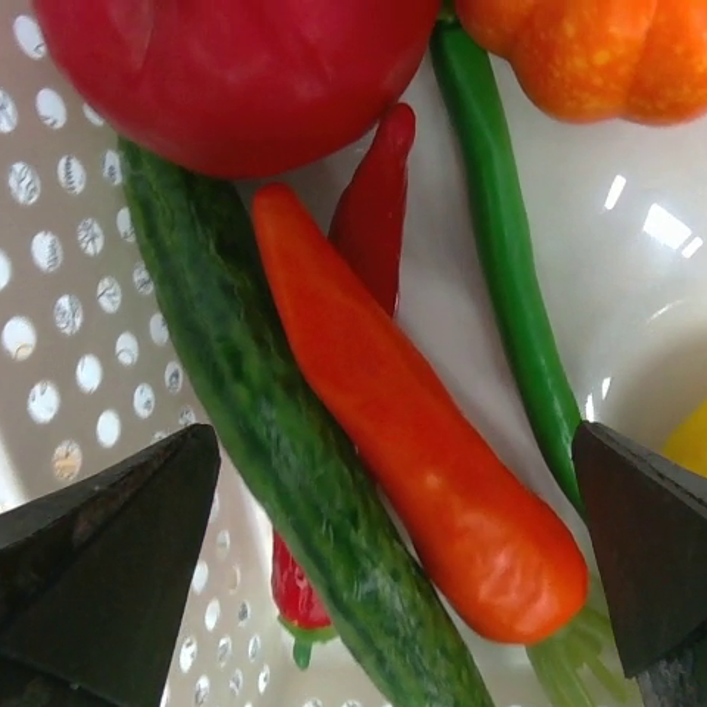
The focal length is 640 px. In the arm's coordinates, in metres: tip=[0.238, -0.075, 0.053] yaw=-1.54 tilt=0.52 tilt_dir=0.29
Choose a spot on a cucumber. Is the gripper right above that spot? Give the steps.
Cucumber: at (280, 435)
Where the gripper would land: (397, 431)
Error right in the picture ~ -0.028 m
Error up in the picture ~ -0.001 m
Picture right, in the arm's axes = (cos(yaw), sin(yaw)) = (cos(-1.54), sin(-1.54)) = (0.031, -1.000)
Picture up, in the arm's axes = (-sin(yaw), cos(yaw)) = (1.000, 0.031)
Move = error right * picture right + error up * picture up = -0.028 * (0.031, -1.000) + (-0.001) * (1.000, 0.031) = (-0.002, 0.028) m
Goal = tip + move = (0.238, -0.075) + (-0.002, 0.028) = (0.236, -0.047) m
Distance to move = sqrt((-0.002)**2 + 0.028**2) = 0.028 m
Lined up (within 0.02 m)? 0.028 >= 0.02, so no
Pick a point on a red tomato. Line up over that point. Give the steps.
Red tomato: at (242, 84)
Where the gripper would land: (397, 431)
Error right in the picture ~ -0.024 m
Error up in the picture ~ 0.077 m
Picture right, in the arm's axes = (cos(yaw), sin(yaw)) = (cos(-1.54), sin(-1.54)) = (0.031, -1.000)
Picture up, in the arm's axes = (-sin(yaw), cos(yaw)) = (1.000, 0.031)
Move = error right * picture right + error up * picture up = -0.024 * (0.031, -1.000) + 0.077 * (1.000, 0.031) = (0.076, 0.026) m
Goal = tip + move = (0.238, -0.075) + (0.076, 0.026) = (0.314, -0.049) m
Distance to move = sqrt(0.076**2 + 0.026**2) = 0.080 m
Already lined up (within 0.02 m)? 0.080 >= 0.02, so no
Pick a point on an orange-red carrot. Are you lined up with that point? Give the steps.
Orange-red carrot: at (494, 541)
Where the gripper would land: (397, 431)
Error right in the picture ~ 0.025 m
Error up in the picture ~ -0.031 m
Picture right, in the arm's axes = (cos(yaw), sin(yaw)) = (cos(-1.54), sin(-1.54)) = (0.031, -1.000)
Picture up, in the arm's axes = (-sin(yaw), cos(yaw)) = (1.000, 0.031)
Move = error right * picture right + error up * picture up = 0.025 * (0.031, -1.000) + (-0.031) * (1.000, 0.031) = (-0.030, -0.026) m
Goal = tip + move = (0.238, -0.075) + (-0.030, -0.026) = (0.208, -0.101) m
Distance to move = sqrt((-0.030)**2 + (-0.026)**2) = 0.040 m
Lined up (within 0.02 m)? 0.040 >= 0.02, so no
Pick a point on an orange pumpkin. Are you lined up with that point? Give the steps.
Orange pumpkin: at (645, 62)
Where the gripper would land: (397, 431)
Error right in the picture ~ 0.046 m
Error up in the picture ~ 0.080 m
Picture right, in the arm's axes = (cos(yaw), sin(yaw)) = (cos(-1.54), sin(-1.54)) = (0.031, -1.000)
Picture up, in the arm's axes = (-sin(yaw), cos(yaw)) = (1.000, 0.031)
Move = error right * picture right + error up * picture up = 0.046 * (0.031, -1.000) + 0.080 * (1.000, 0.031) = (0.081, -0.044) m
Goal = tip + move = (0.238, -0.075) + (0.081, -0.044) = (0.319, -0.119) m
Distance to move = sqrt(0.081**2 + (-0.044)**2) = 0.092 m
Lined up (within 0.02 m)? 0.092 >= 0.02, so no
